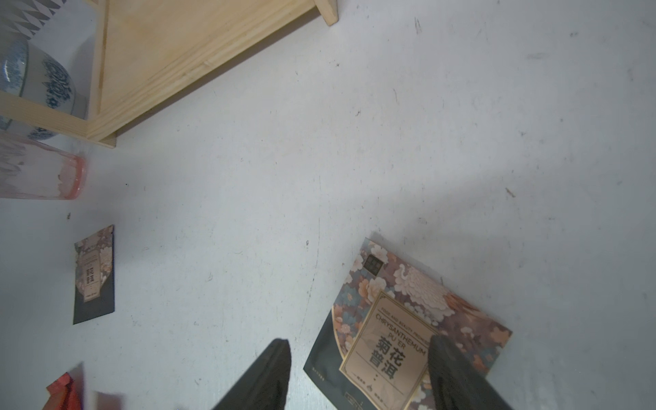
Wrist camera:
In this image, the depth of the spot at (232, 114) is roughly 19.6cm.
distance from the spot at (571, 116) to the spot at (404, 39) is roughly 9.8cm
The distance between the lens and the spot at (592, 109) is 10.6cm.
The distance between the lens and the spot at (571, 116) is 10.9cm.
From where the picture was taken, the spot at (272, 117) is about 17.9cm away.
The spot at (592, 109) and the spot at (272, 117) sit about 18.7cm from each other.
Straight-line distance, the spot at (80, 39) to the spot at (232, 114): 33.6cm.
